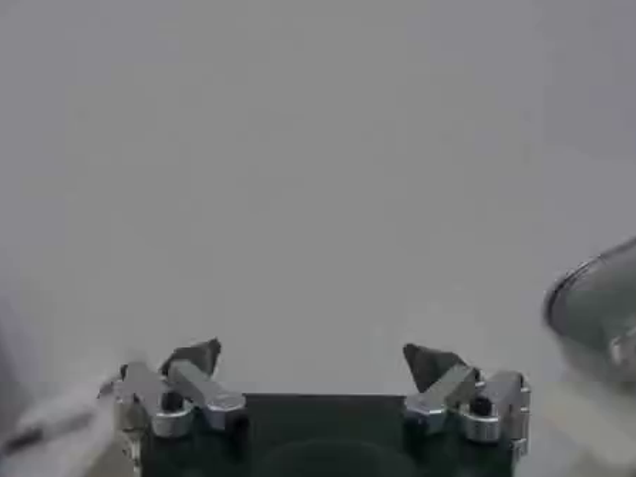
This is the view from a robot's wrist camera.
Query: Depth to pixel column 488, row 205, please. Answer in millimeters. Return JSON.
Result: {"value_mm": 458}
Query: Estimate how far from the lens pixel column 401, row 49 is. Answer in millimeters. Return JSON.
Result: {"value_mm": 437}
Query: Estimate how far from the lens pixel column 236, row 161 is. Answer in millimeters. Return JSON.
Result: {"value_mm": 458}
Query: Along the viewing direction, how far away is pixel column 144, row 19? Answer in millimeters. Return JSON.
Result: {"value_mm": 438}
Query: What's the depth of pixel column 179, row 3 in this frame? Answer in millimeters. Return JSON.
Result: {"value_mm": 434}
